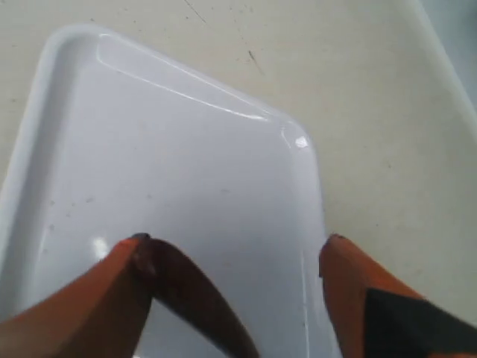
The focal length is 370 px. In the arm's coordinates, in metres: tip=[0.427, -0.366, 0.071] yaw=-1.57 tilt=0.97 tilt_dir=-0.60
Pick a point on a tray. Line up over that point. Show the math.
Tray: at (133, 145)
Spot straight below the gripper: (138, 277)
Offset right in the image ≈ -0.010 m
Offset up in the image ≈ 0.066 m
Image right, in the arm's axes = (cos(yaw), sin(yaw)) = (cos(-1.57), sin(-1.57)) = (0.001, -1.000)
Image up, in the arm's axes = (-sin(yaw), cos(yaw)) = (1.000, 0.001)
Move = offset right × image right + offset up × image up = -0.010 × (0.001, -1.000) + 0.066 × (1.000, 0.001) = (0.066, 0.010) m
Target = tip + move = (0.427, -0.366) + (0.066, 0.010) = (0.493, -0.356) m
Length of the move = √(0.066² + 0.010²) = 0.067 m
Lined up before the move (within 0.02 m)? 0.067 ≥ 0.02, so no
